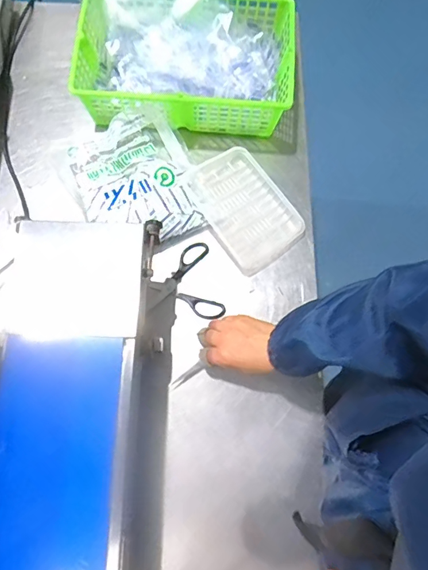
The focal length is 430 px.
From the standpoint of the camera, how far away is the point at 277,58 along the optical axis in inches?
28.88

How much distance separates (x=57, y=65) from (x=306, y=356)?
0.71m

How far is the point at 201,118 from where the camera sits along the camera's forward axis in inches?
28.24

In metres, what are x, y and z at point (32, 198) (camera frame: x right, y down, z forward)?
(-0.300, -0.142, 0.709)

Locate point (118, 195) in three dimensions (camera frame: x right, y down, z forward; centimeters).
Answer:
(-14.9, -13.9, 66.9)

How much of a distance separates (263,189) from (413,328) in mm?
404

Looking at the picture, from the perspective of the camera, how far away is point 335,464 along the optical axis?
19.69 inches

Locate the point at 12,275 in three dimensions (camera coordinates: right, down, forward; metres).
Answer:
(-0.310, -0.015, 0.661)

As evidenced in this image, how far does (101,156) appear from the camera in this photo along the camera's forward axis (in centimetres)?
70.3

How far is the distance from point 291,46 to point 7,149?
50.4 centimetres

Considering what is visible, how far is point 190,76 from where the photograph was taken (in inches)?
29.50

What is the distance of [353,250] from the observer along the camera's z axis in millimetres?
1587

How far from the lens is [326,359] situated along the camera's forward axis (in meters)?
0.46

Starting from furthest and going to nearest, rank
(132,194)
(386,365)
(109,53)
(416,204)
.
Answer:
1. (416,204)
2. (109,53)
3. (132,194)
4. (386,365)

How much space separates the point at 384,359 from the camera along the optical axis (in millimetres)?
435

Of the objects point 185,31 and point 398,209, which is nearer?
point 185,31

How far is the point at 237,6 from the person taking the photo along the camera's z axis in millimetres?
740

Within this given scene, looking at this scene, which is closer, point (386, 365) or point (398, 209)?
point (386, 365)

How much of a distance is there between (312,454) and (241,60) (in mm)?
642

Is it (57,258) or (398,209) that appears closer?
(57,258)

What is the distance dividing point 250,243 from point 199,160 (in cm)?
18.1

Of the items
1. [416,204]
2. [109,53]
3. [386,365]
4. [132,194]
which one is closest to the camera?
[386,365]

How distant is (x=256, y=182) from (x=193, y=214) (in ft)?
0.42
